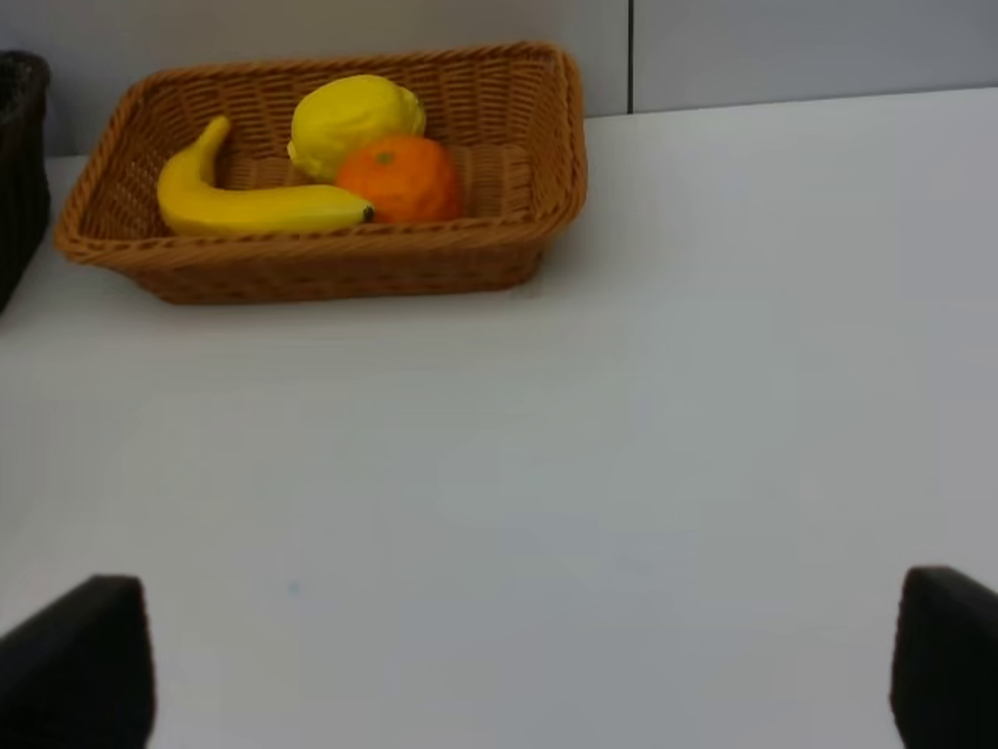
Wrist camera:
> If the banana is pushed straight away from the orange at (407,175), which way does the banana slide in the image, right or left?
left
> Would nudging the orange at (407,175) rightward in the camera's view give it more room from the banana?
yes
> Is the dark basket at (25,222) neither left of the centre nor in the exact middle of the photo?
no
